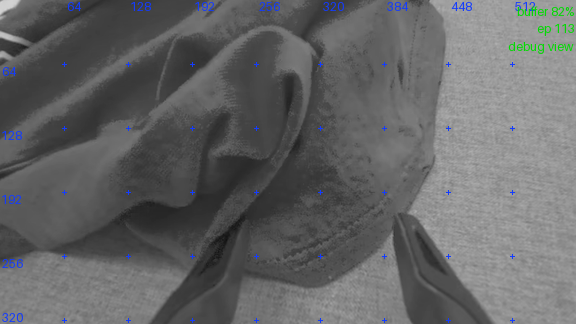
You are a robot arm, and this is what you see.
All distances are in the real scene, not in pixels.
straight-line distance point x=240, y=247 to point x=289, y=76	4.6 centimeters
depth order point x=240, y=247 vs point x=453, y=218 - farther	point x=453, y=218
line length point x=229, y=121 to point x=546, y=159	12.5 centimeters
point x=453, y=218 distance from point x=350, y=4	7.8 centimeters
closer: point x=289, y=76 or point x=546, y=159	point x=289, y=76
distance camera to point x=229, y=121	8.5 centimeters
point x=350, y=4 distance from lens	10.0 centimeters
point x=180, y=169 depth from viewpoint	9.2 centimeters
